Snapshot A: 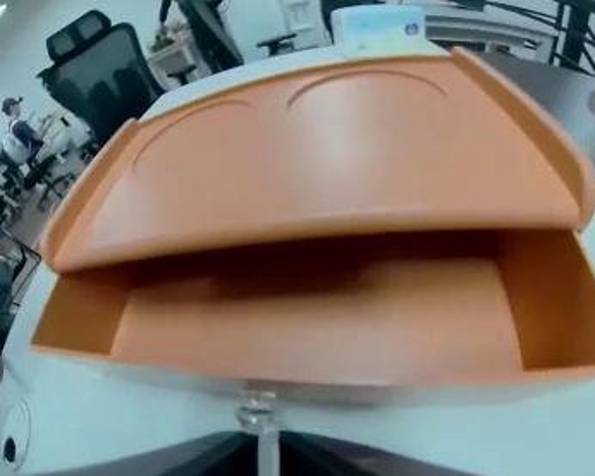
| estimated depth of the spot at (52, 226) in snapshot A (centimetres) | 11.7 |
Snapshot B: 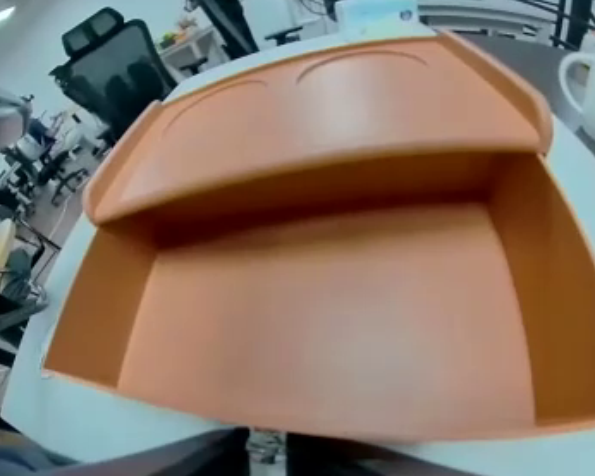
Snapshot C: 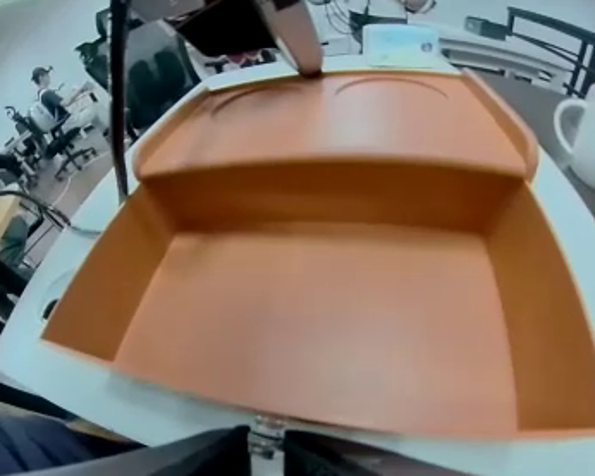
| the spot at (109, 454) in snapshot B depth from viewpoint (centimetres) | 10.2 |
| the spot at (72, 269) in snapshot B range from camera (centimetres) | 23.8 |
